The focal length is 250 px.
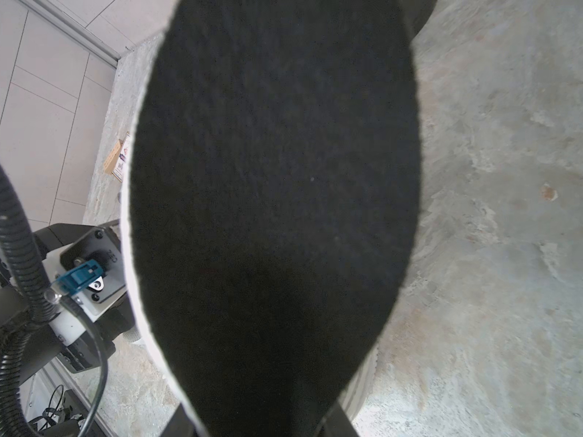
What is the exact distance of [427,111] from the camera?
24.6 cm

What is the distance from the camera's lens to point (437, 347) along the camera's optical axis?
0.205 metres

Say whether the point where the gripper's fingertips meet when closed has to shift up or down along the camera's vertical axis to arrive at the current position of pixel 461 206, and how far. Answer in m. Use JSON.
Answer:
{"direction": "up", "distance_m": 0.063}

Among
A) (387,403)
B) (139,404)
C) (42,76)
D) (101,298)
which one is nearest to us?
(101,298)

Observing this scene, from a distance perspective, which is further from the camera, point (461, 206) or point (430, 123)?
point (430, 123)

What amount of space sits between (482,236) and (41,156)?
844 millimetres

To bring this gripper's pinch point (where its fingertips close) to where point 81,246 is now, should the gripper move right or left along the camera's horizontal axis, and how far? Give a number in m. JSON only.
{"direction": "left", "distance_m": 0.126}

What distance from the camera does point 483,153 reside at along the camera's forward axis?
0.221 meters

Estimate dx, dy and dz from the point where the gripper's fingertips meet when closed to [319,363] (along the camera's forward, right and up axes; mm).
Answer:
(-18, 21, 15)

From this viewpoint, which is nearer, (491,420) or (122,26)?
(491,420)

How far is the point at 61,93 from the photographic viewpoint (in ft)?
1.839

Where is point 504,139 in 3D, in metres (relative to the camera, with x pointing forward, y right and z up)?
(0.217, 0.161, 0.056)

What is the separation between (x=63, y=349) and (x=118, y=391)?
0.970ft

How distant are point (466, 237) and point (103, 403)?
0.586 metres

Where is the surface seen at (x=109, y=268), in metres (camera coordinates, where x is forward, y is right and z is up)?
(0.146, -0.121, -0.031)

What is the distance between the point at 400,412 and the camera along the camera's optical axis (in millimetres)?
205

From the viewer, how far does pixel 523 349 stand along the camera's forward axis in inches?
7.33

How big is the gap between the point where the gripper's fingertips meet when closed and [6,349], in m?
0.172

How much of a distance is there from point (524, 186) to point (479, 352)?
0.385 ft

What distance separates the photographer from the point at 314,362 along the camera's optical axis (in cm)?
7.3

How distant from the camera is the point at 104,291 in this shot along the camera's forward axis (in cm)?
14.7

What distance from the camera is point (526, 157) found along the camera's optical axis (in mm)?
209

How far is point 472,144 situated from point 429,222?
67 mm

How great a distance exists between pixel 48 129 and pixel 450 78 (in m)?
0.806

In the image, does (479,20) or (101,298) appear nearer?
(101,298)

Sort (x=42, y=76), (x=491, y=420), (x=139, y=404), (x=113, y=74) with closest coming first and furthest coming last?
1. (x=491, y=420)
2. (x=139, y=404)
3. (x=42, y=76)
4. (x=113, y=74)

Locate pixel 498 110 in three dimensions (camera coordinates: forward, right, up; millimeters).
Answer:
(223, 160, 78)
